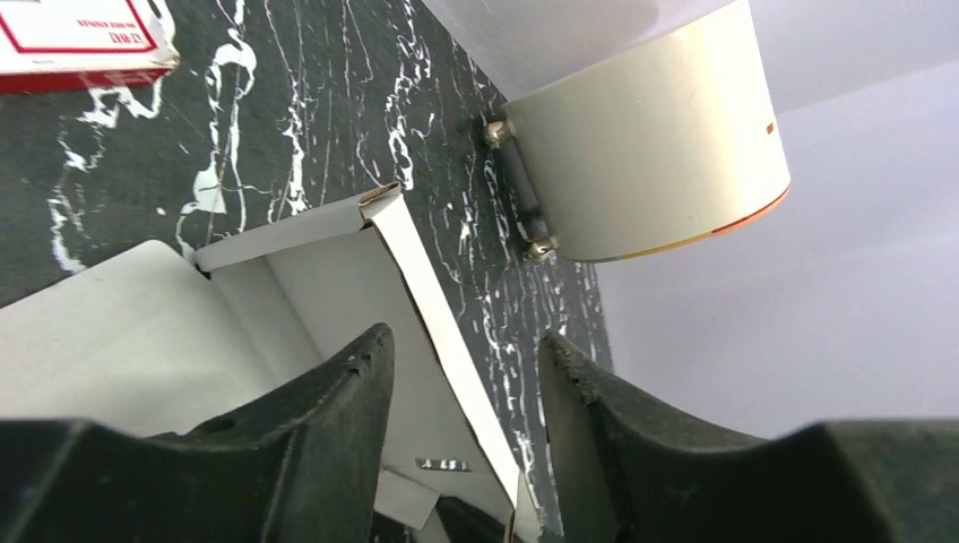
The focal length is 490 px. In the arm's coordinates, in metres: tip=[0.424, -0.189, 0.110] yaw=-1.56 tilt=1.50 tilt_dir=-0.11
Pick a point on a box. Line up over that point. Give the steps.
Box: pixel (78, 44)
Spot straight below the gripper: (246, 382)
Offset right in the picture ~ -0.098 m
Offset up in the picture ~ 0.072 m
Picture right, in the arm's axes = (cos(yaw), sin(yaw)) = (cos(-1.56), sin(-1.56)) = (0.011, -1.000)
Picture up, in the arm's axes = (-sin(yaw), cos(yaw)) = (1.000, 0.011)
Move = offset right * picture right + offset up * picture up = -0.098 * (0.011, -1.000) + 0.072 * (1.000, 0.011) = (0.071, 0.099) m
Target = tip + move = (0.424, -0.189) + (0.071, 0.099) = (0.495, -0.090) m
Length of the move = sqrt(0.071**2 + 0.099**2) = 0.122 m
Lined up before the move (within 0.02 m)? 0.122 >= 0.02, so no
